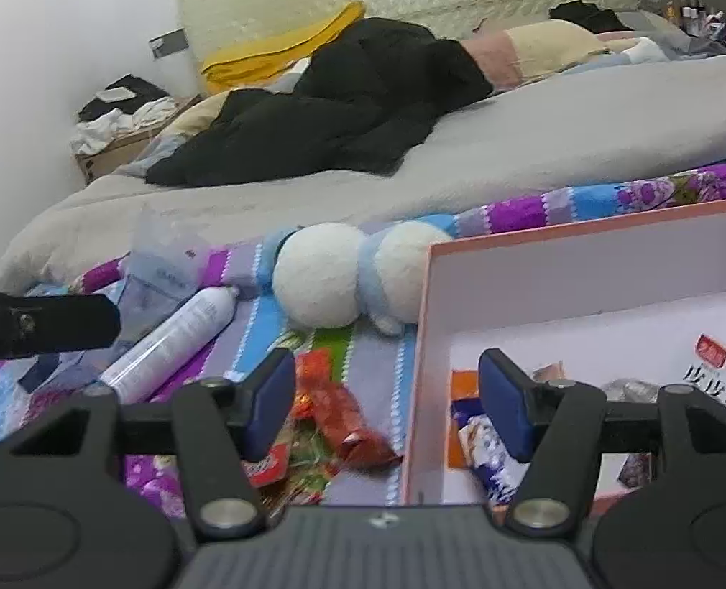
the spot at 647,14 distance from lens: 56 inches
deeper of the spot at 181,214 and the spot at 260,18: the spot at 260,18
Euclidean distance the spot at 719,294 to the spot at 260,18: 73 inches
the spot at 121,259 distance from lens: 32 inches
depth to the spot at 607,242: 19 inches
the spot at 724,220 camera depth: 18 inches
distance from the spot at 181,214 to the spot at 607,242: 27 inches
